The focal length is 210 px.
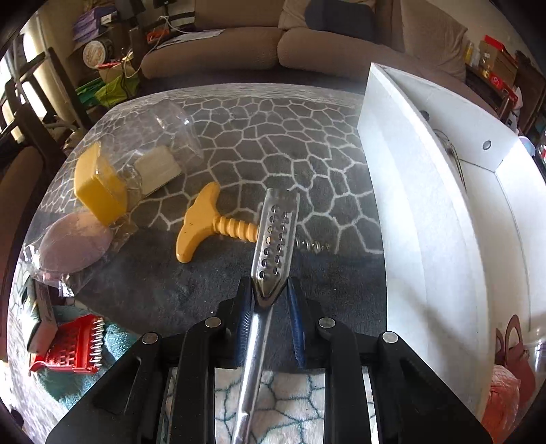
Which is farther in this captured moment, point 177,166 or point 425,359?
point 177,166

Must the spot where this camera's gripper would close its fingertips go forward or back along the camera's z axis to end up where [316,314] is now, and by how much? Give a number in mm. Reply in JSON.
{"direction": "back", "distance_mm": 43}

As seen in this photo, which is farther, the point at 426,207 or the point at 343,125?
the point at 343,125

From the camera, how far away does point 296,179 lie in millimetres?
195

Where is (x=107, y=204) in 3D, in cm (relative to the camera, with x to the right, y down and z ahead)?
(-14.4, -2.0, 14.6)

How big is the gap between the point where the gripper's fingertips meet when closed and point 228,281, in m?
0.037

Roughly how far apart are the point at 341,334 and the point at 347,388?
0.085ft

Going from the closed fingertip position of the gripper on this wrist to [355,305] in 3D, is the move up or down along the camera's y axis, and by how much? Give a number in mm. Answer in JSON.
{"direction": "down", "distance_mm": 22}

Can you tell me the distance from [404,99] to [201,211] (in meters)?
0.183

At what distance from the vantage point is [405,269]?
118 mm

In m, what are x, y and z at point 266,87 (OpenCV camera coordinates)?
(-0.004, -0.232, 0.295)

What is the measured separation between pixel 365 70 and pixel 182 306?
2.823ft

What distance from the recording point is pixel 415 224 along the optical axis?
0.110m

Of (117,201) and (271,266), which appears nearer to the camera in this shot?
(271,266)

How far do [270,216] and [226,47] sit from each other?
2.644 feet

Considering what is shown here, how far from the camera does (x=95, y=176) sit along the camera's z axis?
0.125 m

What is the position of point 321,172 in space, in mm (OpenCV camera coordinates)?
(53, -54, 200)

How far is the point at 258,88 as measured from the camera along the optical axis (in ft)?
0.957

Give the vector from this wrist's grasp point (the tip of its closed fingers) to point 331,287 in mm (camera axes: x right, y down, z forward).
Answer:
(46, 8, 17)

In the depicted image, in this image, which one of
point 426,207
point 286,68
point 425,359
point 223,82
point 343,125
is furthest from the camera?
point 223,82

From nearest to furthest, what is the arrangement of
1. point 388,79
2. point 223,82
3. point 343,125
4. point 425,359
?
point 425,359 < point 388,79 < point 343,125 < point 223,82

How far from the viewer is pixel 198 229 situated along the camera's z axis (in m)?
0.156

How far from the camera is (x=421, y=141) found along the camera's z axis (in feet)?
0.319

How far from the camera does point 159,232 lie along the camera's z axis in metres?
0.169

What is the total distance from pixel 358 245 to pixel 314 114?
0.627 ft

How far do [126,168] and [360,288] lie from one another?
0.212m

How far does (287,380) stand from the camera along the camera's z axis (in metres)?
0.114
